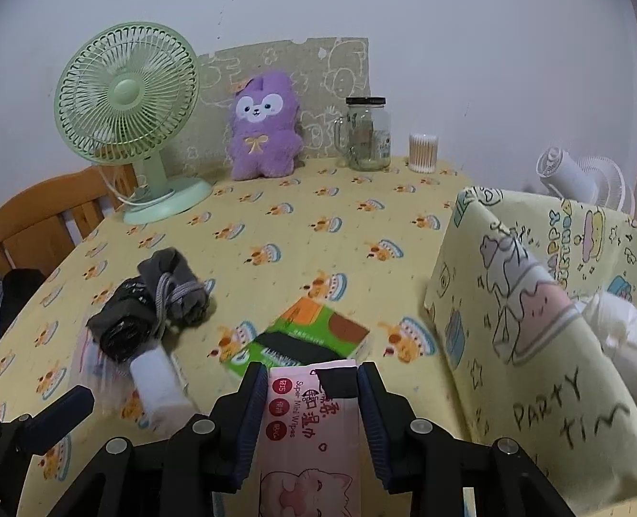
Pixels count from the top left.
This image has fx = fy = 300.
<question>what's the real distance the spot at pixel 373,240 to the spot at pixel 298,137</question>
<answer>31.6 centimetres</answer>
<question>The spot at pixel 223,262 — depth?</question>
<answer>29.0 centimetres</answer>
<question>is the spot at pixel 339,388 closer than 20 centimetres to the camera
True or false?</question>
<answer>true</answer>
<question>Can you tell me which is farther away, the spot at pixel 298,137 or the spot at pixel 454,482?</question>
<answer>the spot at pixel 298,137</answer>
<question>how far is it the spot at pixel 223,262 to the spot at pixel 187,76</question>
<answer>29.3 centimetres</answer>
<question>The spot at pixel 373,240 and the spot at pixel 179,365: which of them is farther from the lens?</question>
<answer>the spot at pixel 373,240</answer>
